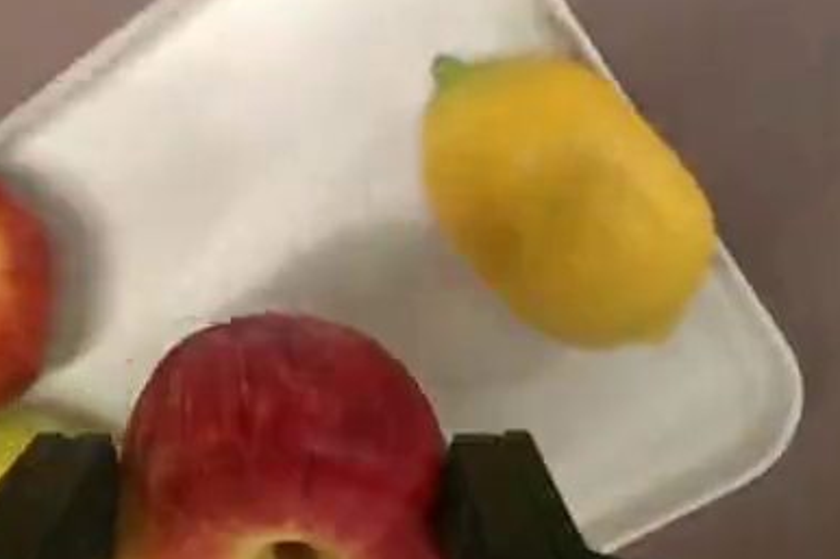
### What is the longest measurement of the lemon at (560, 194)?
About 9.4 centimeters, I think.

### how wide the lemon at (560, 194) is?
Looks like 5.6 centimeters.

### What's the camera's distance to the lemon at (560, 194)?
Roughly 20.2 centimeters.

